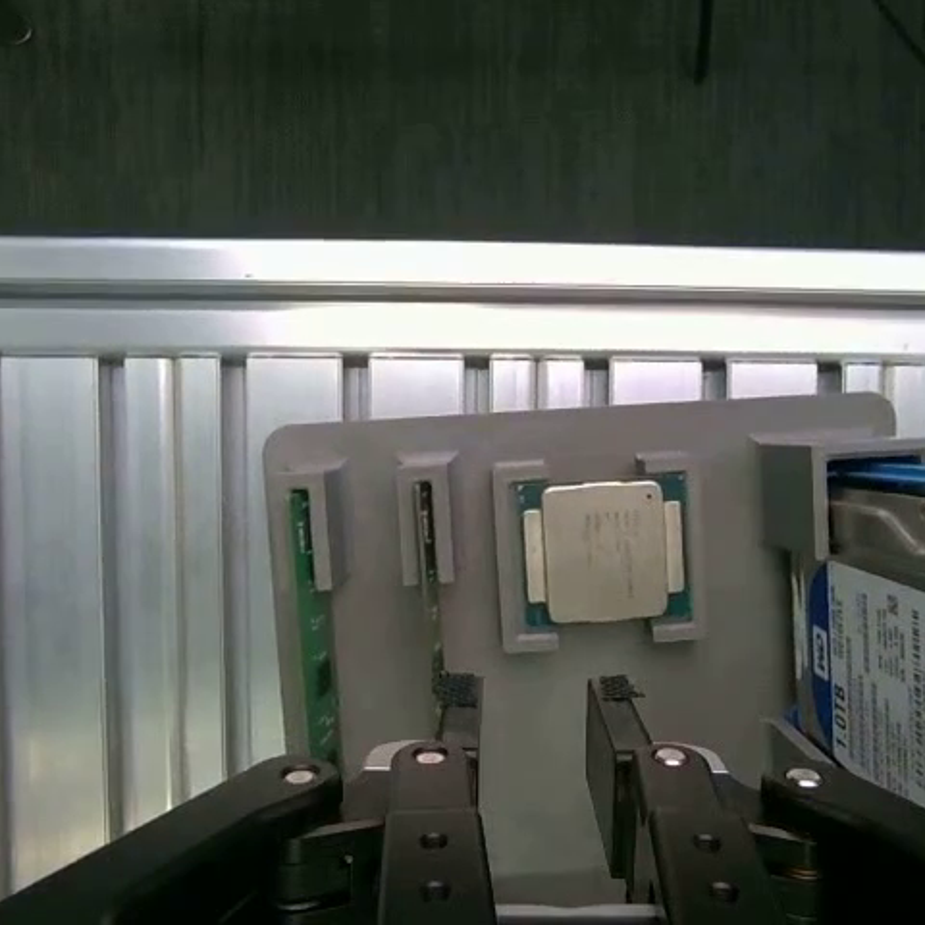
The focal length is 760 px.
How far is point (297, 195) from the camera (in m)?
1.07
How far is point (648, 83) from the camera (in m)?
1.10
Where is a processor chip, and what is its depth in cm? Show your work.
Location: (606, 528)
Opposite edges: (602, 484), (609, 621)
Size in pixels = √((609 - 602)² + (621 - 484)²) = 137 px
Actual size ≈ 4.3 cm
Depth = focal length × actual size / size in pixels = 760 × 4.3 / 137 = 23.9 cm
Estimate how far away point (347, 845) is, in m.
0.10
